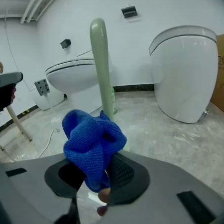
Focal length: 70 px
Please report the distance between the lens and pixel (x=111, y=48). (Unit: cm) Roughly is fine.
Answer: Depth: 85 cm.
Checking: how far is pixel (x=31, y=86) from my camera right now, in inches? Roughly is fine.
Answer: Depth: 45 in.
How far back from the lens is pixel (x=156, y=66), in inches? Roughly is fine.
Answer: I'd say 19 in.
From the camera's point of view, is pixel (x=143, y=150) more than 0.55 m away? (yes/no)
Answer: no
